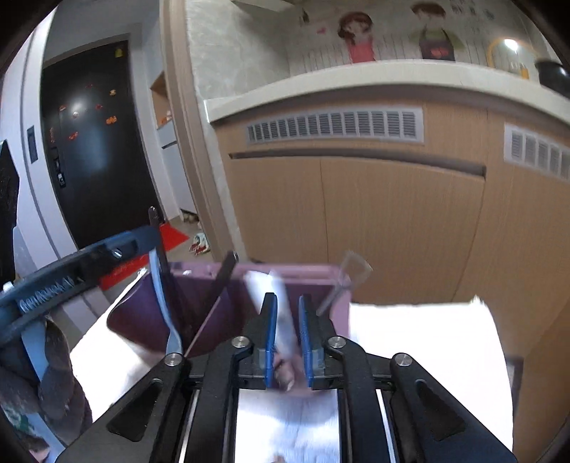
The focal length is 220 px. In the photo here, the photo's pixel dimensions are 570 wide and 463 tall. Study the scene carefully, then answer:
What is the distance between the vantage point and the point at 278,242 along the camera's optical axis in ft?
3.022

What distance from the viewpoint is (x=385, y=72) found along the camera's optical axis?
32.4 centimetres

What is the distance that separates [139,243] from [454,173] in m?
0.546

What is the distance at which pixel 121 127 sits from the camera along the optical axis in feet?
4.860

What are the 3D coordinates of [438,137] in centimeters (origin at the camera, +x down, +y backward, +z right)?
(-22.4, -34.7, 32.7)

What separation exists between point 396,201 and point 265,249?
662 mm

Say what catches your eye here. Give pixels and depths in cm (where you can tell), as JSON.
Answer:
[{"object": "white cloth", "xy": [428, 338], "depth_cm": 18.1}, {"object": "shovel-style handle", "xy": [349, 274]}, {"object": "blurred white utensil", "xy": [285, 317]}, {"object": "purple utensil holder", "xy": [303, 274], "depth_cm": 15.4}, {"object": "black utensil handle", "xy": [223, 281], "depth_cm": 15.9}, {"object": "light blue spoon", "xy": [160, 296], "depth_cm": 17.9}]

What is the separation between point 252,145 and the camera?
2.427 feet

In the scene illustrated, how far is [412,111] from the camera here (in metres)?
0.356

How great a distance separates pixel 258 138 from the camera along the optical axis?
703 mm

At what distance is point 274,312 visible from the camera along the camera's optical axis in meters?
0.104

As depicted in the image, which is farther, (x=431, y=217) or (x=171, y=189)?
(x=171, y=189)

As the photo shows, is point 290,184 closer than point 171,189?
Yes

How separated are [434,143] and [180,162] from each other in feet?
5.817

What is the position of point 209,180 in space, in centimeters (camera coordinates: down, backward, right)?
(-26.7, -88.8, -33.4)

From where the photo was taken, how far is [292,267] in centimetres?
16.2

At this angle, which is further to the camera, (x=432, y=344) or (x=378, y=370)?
(x=432, y=344)

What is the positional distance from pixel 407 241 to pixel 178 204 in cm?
214.6
